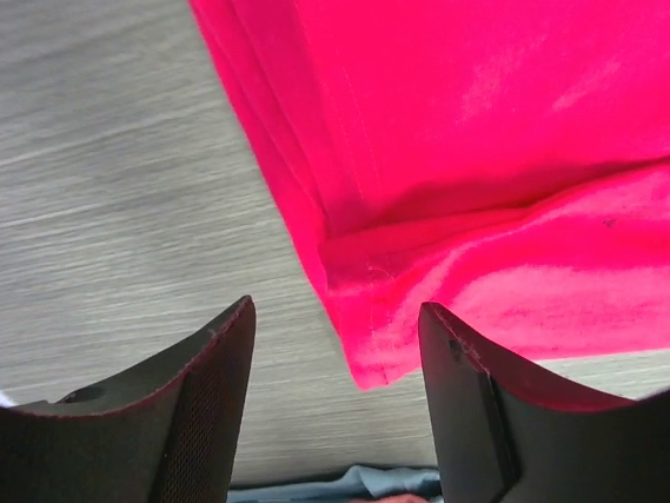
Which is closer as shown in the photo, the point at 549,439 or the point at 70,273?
the point at 549,439

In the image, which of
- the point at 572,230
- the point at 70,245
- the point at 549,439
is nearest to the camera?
the point at 549,439

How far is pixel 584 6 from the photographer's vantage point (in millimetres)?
123

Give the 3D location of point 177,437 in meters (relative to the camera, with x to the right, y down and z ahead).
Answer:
(-0.027, 0.031, 0.079)

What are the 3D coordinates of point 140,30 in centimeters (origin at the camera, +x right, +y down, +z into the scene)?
(-5.6, -6.4, 13.5)

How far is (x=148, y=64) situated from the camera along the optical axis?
0.14 metres

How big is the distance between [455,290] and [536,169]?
0.06m

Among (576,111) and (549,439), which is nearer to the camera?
(549,439)

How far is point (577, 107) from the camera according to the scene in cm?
14.1

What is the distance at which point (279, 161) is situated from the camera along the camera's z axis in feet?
0.52

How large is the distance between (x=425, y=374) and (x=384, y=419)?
14.0 centimetres

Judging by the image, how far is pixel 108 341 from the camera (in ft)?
0.75

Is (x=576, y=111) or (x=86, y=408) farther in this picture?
(x=576, y=111)

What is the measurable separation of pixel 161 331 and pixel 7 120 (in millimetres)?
109

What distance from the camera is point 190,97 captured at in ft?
0.48

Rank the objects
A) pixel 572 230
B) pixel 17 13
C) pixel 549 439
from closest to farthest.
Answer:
pixel 549 439
pixel 17 13
pixel 572 230

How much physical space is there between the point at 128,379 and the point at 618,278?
0.590ft

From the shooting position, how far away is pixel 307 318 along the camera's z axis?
0.21m

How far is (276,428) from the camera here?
0.28 meters

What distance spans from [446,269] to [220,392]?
102 mm

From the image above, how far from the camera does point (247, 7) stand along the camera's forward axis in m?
0.13

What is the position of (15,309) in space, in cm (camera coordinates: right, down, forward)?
(-14.8, 2.7, 21.8)

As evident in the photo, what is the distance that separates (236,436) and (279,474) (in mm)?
219
